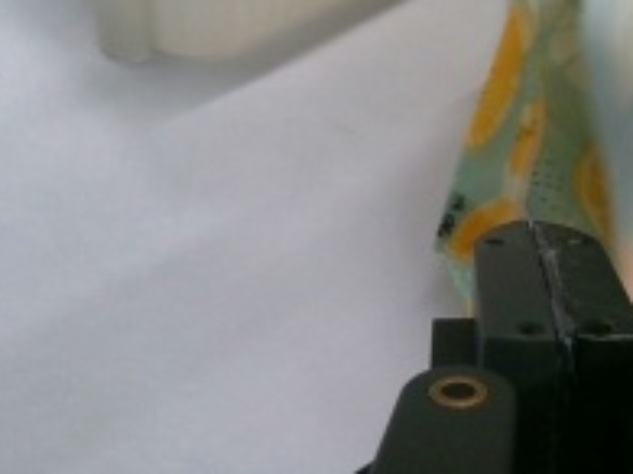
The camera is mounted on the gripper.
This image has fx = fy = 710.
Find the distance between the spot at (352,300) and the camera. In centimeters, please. 20.8 centimeters
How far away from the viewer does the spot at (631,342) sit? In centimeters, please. 7.6 centimeters
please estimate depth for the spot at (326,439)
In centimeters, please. 18.7 centimeters
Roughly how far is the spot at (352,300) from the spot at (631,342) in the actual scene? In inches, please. 5.3 inches
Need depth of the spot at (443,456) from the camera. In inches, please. 2.5 inches
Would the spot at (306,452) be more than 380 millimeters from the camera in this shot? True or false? False
